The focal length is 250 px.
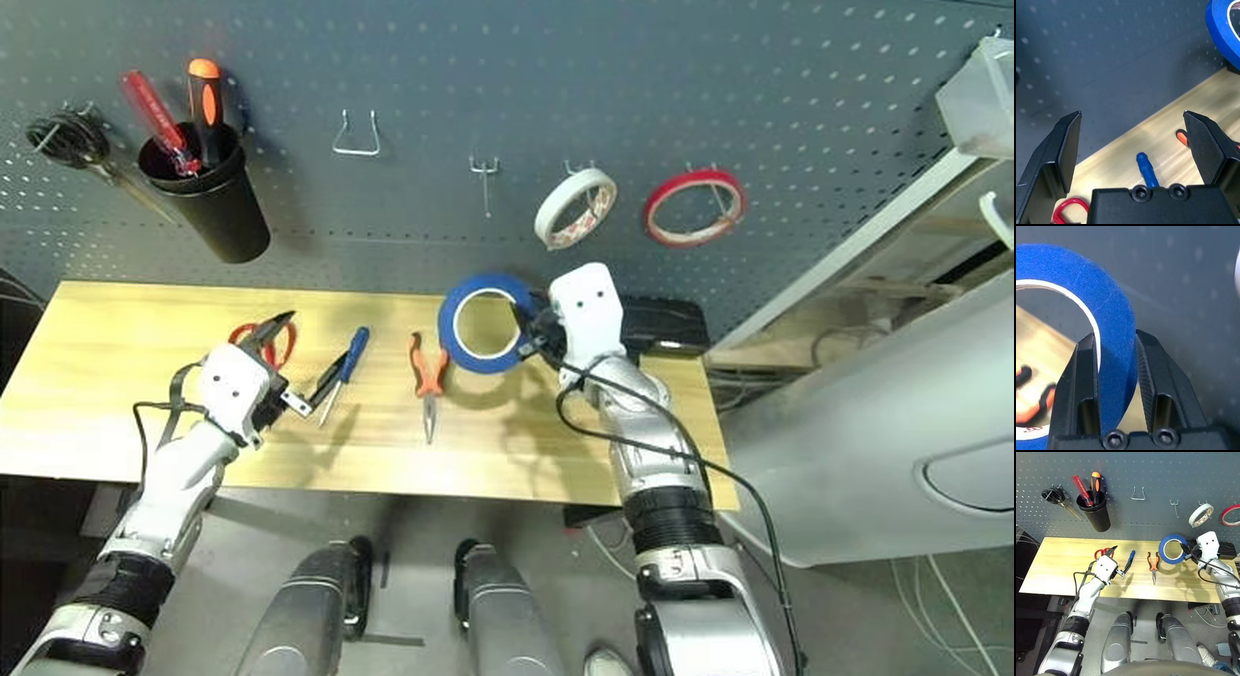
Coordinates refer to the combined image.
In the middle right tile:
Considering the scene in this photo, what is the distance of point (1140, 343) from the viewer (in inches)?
4.68

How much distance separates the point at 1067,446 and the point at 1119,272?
0.222 meters

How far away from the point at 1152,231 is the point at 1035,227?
14.2 cm

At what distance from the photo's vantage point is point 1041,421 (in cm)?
26.8

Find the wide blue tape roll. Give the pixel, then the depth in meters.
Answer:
[1037,263], 0.123 meters

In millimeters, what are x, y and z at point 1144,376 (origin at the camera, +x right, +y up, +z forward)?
(7, -16, 105)

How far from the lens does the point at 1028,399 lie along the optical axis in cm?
27.5

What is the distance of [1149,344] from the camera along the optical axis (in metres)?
0.117

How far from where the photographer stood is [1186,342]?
11.31 inches

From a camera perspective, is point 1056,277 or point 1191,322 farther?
point 1191,322

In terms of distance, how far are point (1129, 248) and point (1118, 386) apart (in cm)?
16.0

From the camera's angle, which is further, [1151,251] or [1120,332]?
[1151,251]

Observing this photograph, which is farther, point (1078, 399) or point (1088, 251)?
point (1088, 251)

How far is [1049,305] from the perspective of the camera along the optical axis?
338 mm

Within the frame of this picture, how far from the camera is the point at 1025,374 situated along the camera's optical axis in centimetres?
28.8

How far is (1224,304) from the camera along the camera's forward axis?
238 millimetres

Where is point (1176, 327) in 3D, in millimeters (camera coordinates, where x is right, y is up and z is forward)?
(53, 12, 279)

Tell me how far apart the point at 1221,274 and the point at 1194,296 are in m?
0.033
